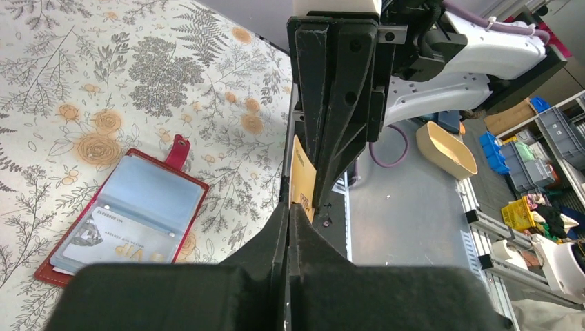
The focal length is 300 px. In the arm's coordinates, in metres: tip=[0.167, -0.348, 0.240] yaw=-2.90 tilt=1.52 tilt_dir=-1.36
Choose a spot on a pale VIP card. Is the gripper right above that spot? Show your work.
Pale VIP card: pixel (112, 239)
Going straight down, the gripper lands at: (178, 299)
Error right in the picture ≈ -0.077 m
Error up in the picture ≈ 0.043 m
Picture right, in the arm's axes = (cos(yaw), sin(yaw)) = (cos(-2.90), sin(-2.90)) = (-0.971, -0.239)
Picture up, in the arm's axes = (-sin(yaw), cos(yaw)) = (0.239, -0.971)
Move = error right × picture right + error up × picture up = -0.077 × (-0.971, -0.239) + 0.043 × (0.239, -0.971) = (0.085, -0.023) m
Goal = tip + move = (0.167, -0.348) + (0.085, -0.023) = (0.252, -0.371) m
Distance to move = √(0.085² + (-0.023)²) = 0.088 m
Lined up (within 0.02 m)? 0.088 ≥ 0.02, so no
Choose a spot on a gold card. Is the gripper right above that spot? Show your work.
Gold card: pixel (303, 172)
Going straight down, the gripper lands at: (178, 299)
Error right in the picture ≈ 0.009 m
Error up in the picture ≈ 0.025 m
Picture right, in the arm's axes = (cos(yaw), sin(yaw)) = (cos(-2.90), sin(-2.90)) = (-0.971, -0.239)
Picture up, in the arm's axes = (-sin(yaw), cos(yaw)) = (0.239, -0.971)
Move = error right × picture right + error up × picture up = 0.009 × (-0.971, -0.239) + 0.025 × (0.239, -0.971) = (-0.003, -0.026) m
Goal = tip + move = (0.167, -0.348) + (-0.003, -0.026) = (0.164, -0.374) m
Distance to move = √((-0.003)² + (-0.026)²) = 0.026 m
Lined up (within 0.02 m)? 0.026 ≥ 0.02, so no
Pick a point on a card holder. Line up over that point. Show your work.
Card holder: pixel (147, 200)
Going straight down, the gripper lands at: (178, 299)
Error right in the picture ≈ -0.059 m
Error up in the picture ≈ 0.092 m
Picture right, in the arm's axes = (cos(yaw), sin(yaw)) = (cos(-2.90), sin(-2.90)) = (-0.971, -0.239)
Picture up, in the arm's axes = (-sin(yaw), cos(yaw)) = (0.239, -0.971)
Move = error right × picture right + error up × picture up = -0.059 × (-0.971, -0.239) + 0.092 × (0.239, -0.971) = (0.079, -0.075) m
Goal = tip + move = (0.167, -0.348) + (0.079, -0.075) = (0.246, -0.423) m
Distance to move = √(0.079² + (-0.075)²) = 0.109 m
Lined up already (within 0.02 m)? 0.109 ≥ 0.02, so no
